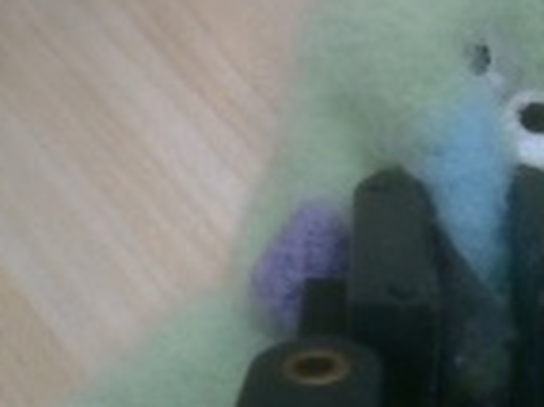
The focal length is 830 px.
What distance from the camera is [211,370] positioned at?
0.375ft

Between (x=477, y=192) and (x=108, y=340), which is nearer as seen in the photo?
(x=477, y=192)

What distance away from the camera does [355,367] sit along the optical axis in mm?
68

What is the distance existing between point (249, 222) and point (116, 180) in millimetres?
23

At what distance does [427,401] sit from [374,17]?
0.053 metres

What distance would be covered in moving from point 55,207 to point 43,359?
2.3 centimetres

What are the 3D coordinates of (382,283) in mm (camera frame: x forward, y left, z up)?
(76, -10, -7)

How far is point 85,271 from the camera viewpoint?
125 millimetres

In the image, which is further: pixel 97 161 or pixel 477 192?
pixel 97 161

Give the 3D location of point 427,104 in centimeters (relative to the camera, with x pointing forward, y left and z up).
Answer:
(9.6, -1.9, 1.2)

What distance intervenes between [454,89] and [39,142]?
0.225 ft

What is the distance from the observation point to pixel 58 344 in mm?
121

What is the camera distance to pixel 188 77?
0.136 metres

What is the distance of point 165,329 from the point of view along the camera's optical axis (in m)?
0.120

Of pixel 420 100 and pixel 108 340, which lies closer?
pixel 420 100

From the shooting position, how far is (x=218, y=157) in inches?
5.10

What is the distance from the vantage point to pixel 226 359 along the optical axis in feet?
0.371

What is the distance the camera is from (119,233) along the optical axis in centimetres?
12.7

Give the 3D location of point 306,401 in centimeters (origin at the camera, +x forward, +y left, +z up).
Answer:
(6.5, -0.3, -1.5)

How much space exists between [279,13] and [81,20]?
0.108ft

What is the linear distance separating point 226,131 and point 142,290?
2.8 centimetres
